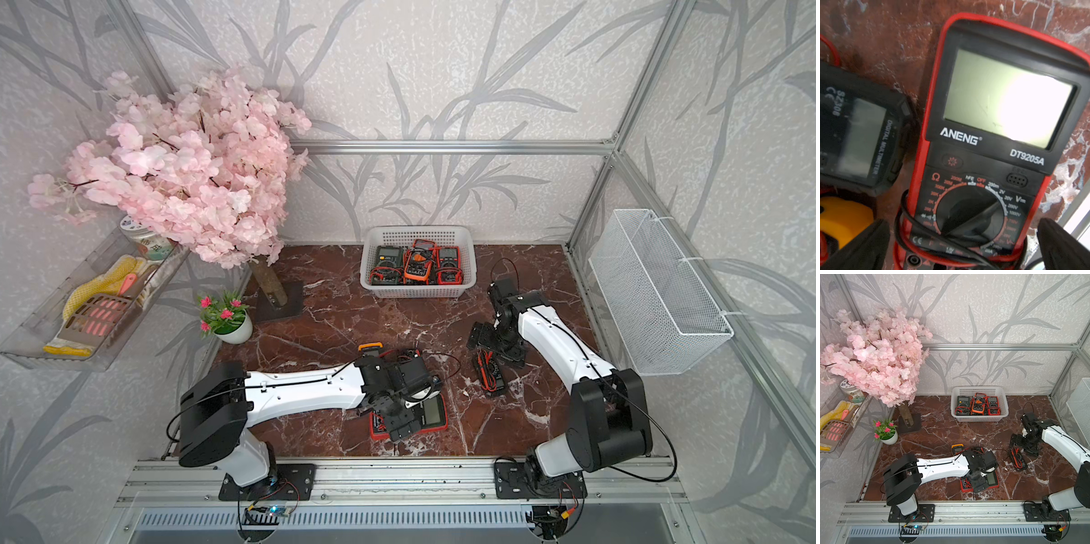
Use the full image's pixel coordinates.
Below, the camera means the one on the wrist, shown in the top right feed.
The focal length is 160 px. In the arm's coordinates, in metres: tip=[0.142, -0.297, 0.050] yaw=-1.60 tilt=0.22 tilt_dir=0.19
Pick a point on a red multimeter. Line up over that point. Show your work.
Red multimeter: pixel (994, 145)
Where the gripper would land: (962, 223)
Error right in the picture ~ 0.018 m
Error up in the picture ~ 0.048 m
Picture right, in the arm's axes = (cos(yaw), sin(yaw)) = (cos(-1.60), sin(-1.60)) = (-0.029, -1.000)
Picture up, in the arm's axes = (-sin(yaw), cos(yaw)) = (1.000, -0.029)
Move = error right * picture right + error up * picture up = 0.018 * (-0.029, -1.000) + 0.048 * (1.000, -0.029) = (0.047, -0.019) m
Target = tip + move = (0.142, -0.297) + (0.047, -0.019) = (0.189, -0.316) m
Length of the move = sqrt(0.047**2 + (-0.019)**2) = 0.051 m
Lined up already (within 0.02 m)? 0.051 >= 0.02, so no
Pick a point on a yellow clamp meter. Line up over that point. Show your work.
Yellow clamp meter: pixel (837, 215)
Where the gripper would land: (962, 223)
Error right in the picture ~ -0.091 m
Error up in the picture ~ -0.005 m, ignoring height (the point only appears above the landing spot because of the viewpoint)
Picture right, in the arm's axes = (cos(yaw), sin(yaw)) = (cos(-1.60), sin(-1.60)) = (-0.029, -1.000)
Picture up, in the arm's axes = (-sin(yaw), cos(yaw)) = (1.000, -0.029)
Move = error right * picture right + error up * picture up = -0.091 * (-0.029, -1.000) + (-0.005) * (1.000, -0.029) = (-0.002, 0.091) m
Target = tip + move = (0.142, -0.297) + (-0.002, 0.091) = (0.140, -0.206) m
Length of the move = sqrt((-0.002)**2 + 0.091**2) = 0.091 m
Lined up already (within 0.02 m)? 0.091 >= 0.02, so no
